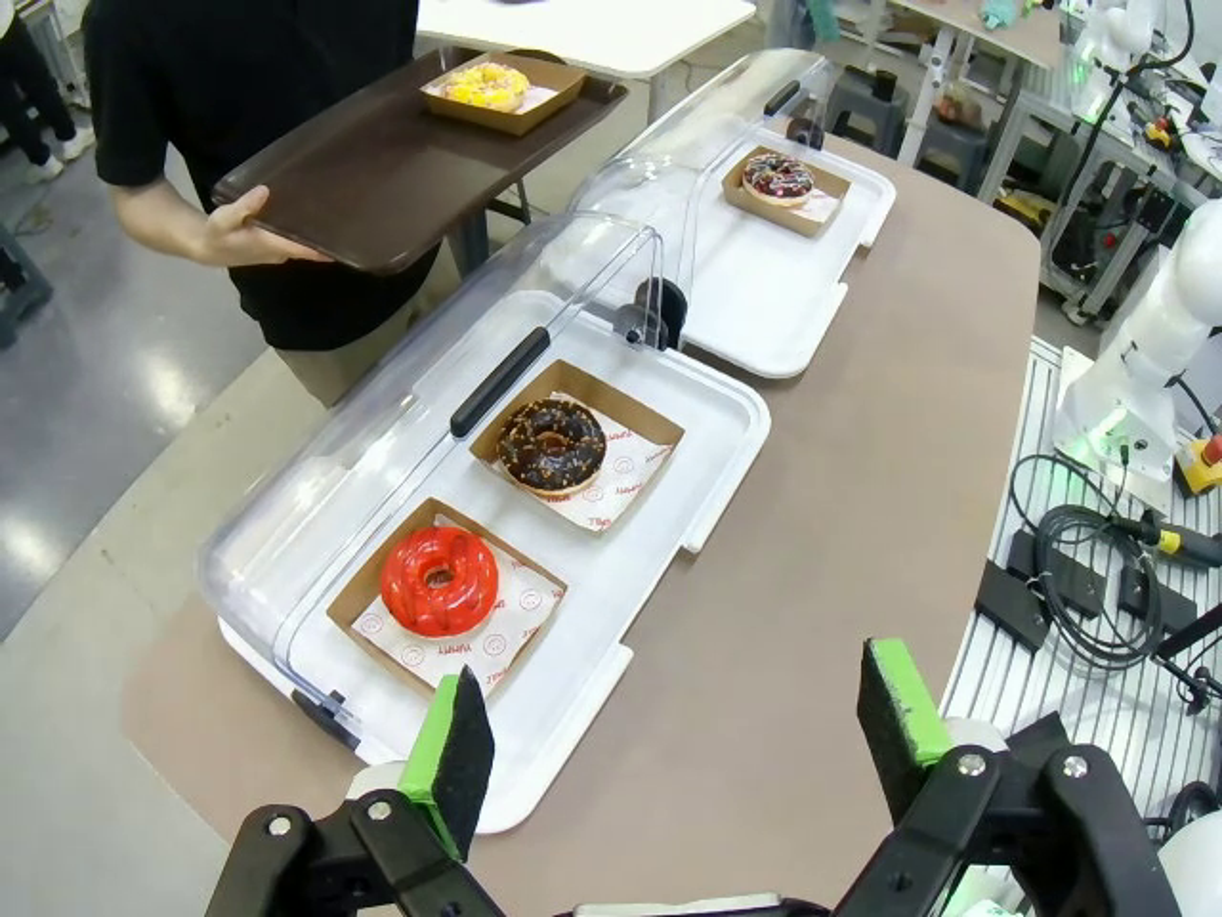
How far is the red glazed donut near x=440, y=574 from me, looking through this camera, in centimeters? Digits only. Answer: 52
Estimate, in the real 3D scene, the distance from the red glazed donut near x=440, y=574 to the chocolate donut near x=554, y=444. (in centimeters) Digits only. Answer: 15
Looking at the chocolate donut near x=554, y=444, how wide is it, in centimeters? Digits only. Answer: 9
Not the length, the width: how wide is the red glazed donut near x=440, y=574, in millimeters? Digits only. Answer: 89
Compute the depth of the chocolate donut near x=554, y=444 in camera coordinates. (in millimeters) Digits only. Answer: 595
